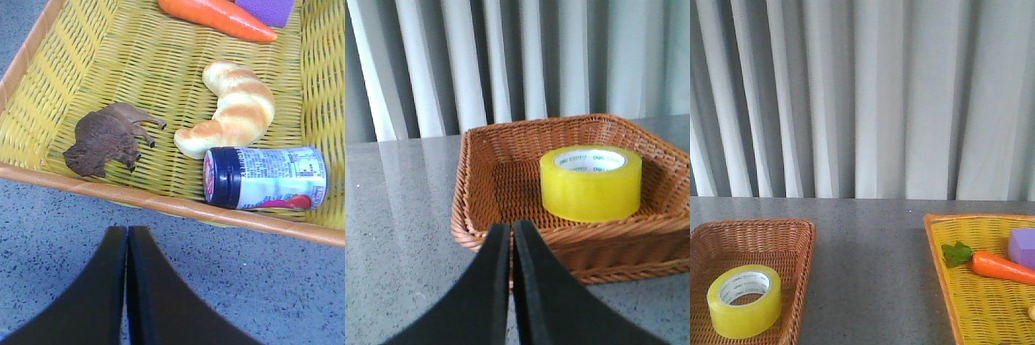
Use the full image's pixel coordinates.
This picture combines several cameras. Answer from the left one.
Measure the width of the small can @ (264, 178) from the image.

approximately 44 mm

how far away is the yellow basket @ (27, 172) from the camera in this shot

approximately 222 mm

